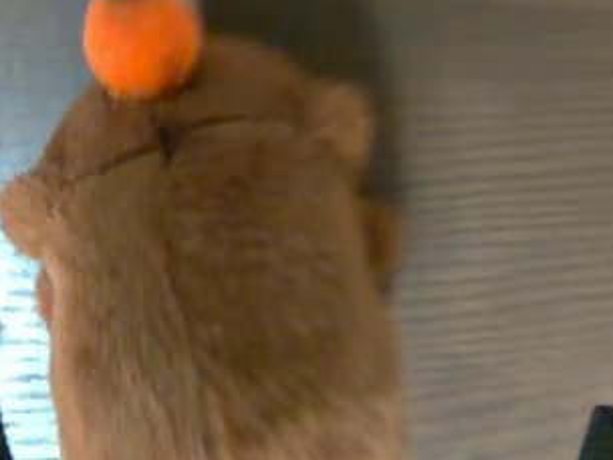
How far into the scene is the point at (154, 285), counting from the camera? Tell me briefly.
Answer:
Estimated at 11.1cm.
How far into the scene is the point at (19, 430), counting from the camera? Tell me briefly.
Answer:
Estimated at 19.0cm.
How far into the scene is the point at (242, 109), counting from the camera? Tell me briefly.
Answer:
Estimated at 12.7cm.
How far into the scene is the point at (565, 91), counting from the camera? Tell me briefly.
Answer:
Estimated at 18.0cm.
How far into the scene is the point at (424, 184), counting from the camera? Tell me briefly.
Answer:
Estimated at 18.3cm.
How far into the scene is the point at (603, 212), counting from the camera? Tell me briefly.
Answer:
Estimated at 19.4cm.
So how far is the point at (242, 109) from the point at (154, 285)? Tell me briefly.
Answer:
About 3.9cm.
